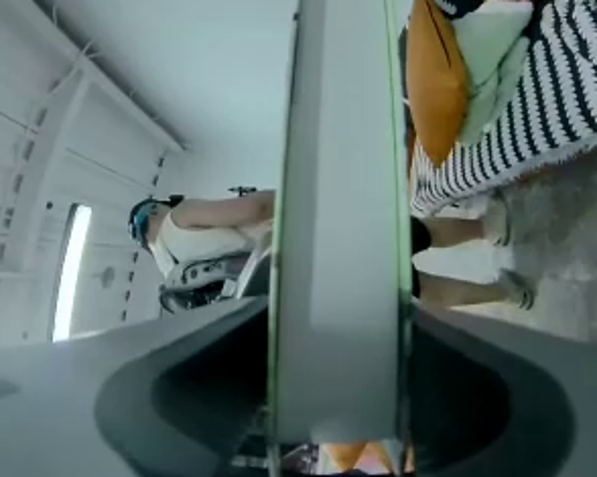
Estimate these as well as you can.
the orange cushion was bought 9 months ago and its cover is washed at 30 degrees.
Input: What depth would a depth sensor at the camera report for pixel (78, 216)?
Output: Maybe 2.00 meters.
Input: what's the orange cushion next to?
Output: it's next to a pale green cushion, by the black and white striped fabric.
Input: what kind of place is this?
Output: it's an indoor room with white walls and a greyish floor.
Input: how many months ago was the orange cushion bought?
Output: 9 months ago
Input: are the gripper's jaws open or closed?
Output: open
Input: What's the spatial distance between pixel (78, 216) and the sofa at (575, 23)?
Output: Somewhere around 2.71 meters.
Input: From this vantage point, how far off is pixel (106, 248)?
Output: Roughly 3.06 meters from the viewpoint.
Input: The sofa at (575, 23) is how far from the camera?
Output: It's 0.37 meters away.
